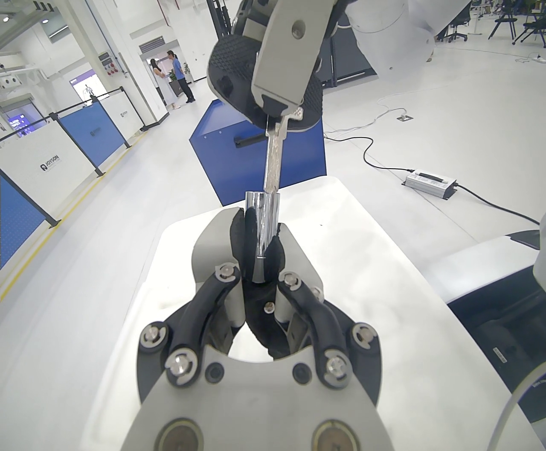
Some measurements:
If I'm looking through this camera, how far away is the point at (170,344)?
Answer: 7.0 cm.
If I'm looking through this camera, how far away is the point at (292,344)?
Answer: 8.4 cm.
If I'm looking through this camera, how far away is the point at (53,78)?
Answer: 417.2 cm.
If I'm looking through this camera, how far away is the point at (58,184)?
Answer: 298.3 cm.
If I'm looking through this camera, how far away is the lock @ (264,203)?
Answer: 10.8 cm.
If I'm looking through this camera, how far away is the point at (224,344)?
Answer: 8.5 cm.
